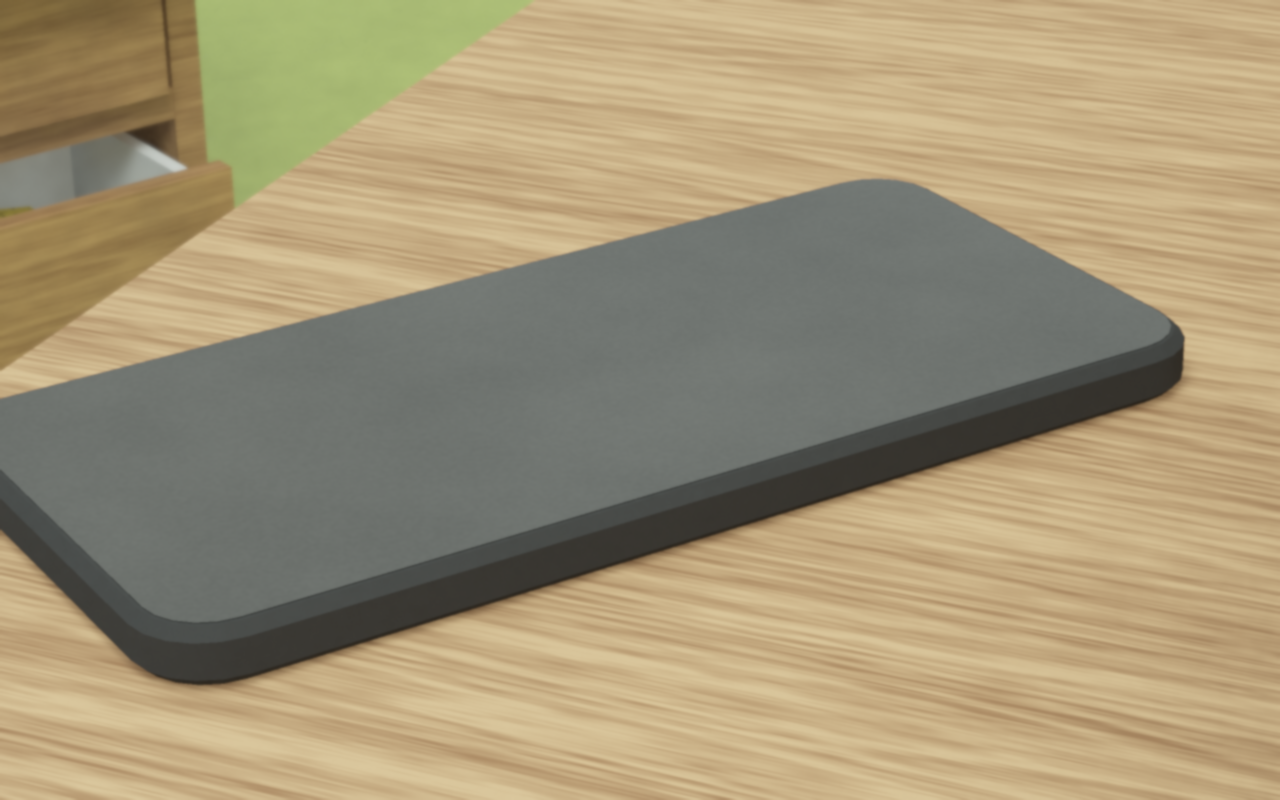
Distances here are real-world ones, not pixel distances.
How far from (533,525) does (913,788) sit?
6.6 cm

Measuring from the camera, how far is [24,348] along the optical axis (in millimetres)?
1758

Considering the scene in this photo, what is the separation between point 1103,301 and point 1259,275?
3.9cm

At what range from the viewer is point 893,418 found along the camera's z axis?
0.452 metres

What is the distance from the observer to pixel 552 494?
1.424 ft

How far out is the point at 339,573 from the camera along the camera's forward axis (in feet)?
1.366

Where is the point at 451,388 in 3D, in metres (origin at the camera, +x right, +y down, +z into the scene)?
(-0.025, -0.002, 0.463)

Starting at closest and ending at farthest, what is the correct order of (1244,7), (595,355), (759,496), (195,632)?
(195,632) → (759,496) → (595,355) → (1244,7)

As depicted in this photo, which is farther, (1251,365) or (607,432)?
(1251,365)

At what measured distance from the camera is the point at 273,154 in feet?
7.731

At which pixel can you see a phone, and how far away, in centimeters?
(552,422), 45.3 centimeters

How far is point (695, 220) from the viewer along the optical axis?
51.4cm

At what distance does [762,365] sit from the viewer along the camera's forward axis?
0.467 meters

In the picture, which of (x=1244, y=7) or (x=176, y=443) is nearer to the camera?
(x=176, y=443)

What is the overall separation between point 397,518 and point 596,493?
25 millimetres

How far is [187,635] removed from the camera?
1.330 ft

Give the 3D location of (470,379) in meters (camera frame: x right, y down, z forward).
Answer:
(-0.023, -0.003, 0.465)

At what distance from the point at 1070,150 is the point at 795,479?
0.445ft
